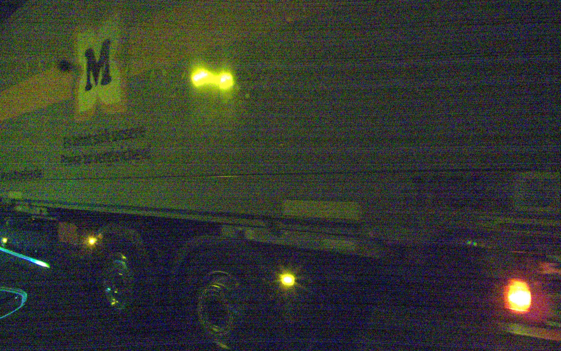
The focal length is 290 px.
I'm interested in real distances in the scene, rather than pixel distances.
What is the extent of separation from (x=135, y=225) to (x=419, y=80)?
4107 millimetres

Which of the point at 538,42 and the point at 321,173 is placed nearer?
the point at 538,42

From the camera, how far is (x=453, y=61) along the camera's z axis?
1.20m

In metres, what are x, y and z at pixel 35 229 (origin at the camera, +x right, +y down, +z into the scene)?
(-3.72, 0.71, 4.35)

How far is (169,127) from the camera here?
7.82 feet

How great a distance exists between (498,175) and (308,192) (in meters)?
0.91

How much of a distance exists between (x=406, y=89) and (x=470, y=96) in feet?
0.84

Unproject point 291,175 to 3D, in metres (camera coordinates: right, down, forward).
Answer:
(0.06, -0.03, 1.68)

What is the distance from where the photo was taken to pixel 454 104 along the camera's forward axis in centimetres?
122

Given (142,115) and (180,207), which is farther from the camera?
(142,115)

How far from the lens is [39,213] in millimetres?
3945

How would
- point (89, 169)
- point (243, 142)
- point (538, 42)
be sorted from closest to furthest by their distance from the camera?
point (538, 42)
point (243, 142)
point (89, 169)

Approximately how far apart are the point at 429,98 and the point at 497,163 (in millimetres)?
433

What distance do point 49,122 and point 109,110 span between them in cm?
140

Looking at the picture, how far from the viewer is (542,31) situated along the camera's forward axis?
1.04 m

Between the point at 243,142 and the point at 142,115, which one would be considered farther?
the point at 142,115

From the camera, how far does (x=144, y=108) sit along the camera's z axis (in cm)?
257

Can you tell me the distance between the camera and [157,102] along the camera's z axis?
2.46 metres

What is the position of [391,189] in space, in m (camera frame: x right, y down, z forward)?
(0.53, 0.04, 1.36)

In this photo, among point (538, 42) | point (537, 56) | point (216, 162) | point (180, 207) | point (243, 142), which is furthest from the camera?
point (180, 207)

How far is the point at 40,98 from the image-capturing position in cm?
376

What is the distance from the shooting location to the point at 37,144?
3799 mm

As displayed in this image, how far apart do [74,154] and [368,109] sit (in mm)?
3309
